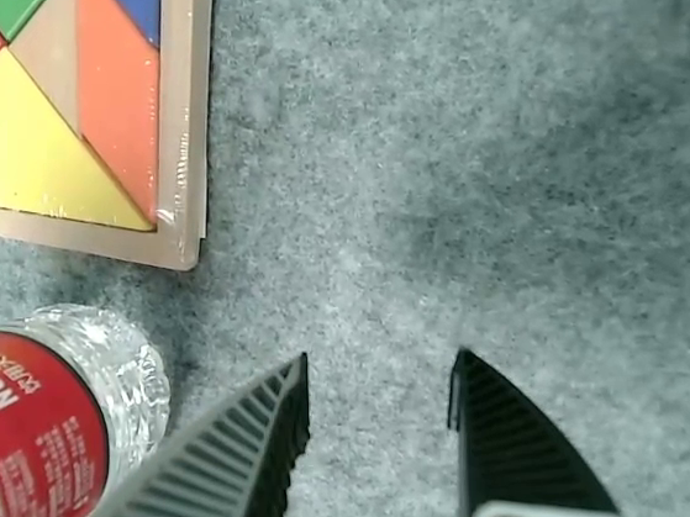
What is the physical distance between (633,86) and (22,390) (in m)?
0.16

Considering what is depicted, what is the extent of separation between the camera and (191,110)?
0.15m

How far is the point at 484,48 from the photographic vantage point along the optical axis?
0.450 feet

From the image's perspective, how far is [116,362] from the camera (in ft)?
0.53

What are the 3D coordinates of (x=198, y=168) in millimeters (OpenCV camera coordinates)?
(-41, -25, 157)

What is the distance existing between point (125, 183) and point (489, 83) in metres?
0.10

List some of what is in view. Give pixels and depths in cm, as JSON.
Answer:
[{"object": "red-labelled bottle", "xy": [54, 418], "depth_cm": 13.4}]

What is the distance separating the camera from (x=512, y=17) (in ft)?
0.44

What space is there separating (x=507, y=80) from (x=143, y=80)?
0.09 meters

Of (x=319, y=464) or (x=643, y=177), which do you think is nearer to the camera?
(x=643, y=177)

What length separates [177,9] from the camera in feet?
0.47

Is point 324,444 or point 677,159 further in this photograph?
point 324,444

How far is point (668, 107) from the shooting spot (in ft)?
0.42

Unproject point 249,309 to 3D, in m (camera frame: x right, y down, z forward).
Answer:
(-0.028, 0.015, 0.168)

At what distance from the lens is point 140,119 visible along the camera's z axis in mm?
153

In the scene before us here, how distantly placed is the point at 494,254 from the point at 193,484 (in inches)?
3.69

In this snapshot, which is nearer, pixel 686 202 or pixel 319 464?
pixel 686 202

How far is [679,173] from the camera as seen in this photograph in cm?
13.2
